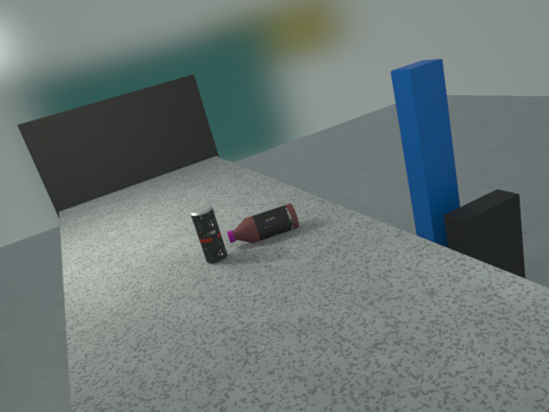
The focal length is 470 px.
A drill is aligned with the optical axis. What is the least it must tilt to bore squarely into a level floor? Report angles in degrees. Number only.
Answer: 70
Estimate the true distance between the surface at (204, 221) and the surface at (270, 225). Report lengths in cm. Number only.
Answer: 16.5
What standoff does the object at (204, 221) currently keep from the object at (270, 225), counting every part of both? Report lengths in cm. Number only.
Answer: 1.8
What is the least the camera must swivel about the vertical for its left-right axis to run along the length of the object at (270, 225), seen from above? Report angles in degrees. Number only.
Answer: 15
